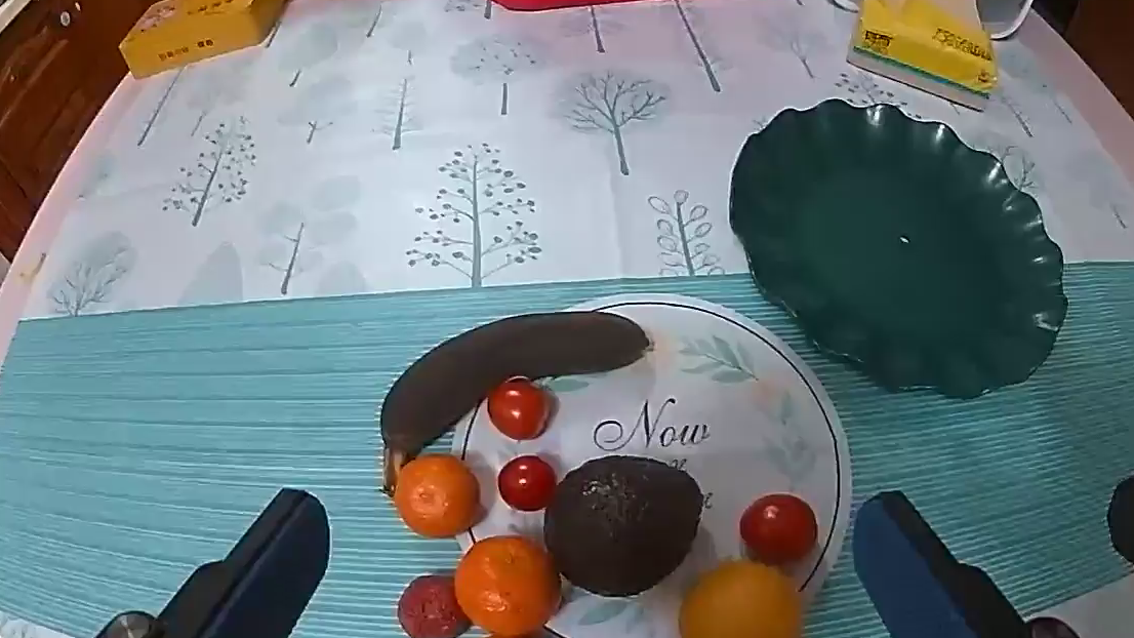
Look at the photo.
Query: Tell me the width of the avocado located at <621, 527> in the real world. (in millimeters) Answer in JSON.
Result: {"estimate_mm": 62}
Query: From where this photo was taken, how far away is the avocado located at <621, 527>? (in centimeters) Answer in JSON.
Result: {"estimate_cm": 23.5}
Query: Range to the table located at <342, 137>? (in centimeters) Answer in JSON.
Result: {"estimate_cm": 44.9}
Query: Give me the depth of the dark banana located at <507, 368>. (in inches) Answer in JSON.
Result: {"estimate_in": 12.2}
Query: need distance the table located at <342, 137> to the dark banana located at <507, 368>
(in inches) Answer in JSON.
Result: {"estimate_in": 10.3}
